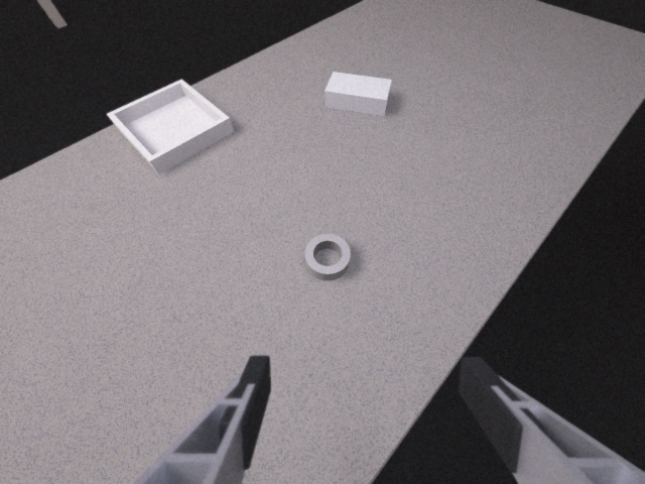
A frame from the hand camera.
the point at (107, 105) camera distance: 174.0 cm
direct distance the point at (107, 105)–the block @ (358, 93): 197.6 cm
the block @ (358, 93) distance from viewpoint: 44.4 cm
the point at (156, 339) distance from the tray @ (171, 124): 33.7 cm
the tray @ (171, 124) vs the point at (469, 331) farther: The tray @ (171, 124)
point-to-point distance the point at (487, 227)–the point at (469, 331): 13.7 cm
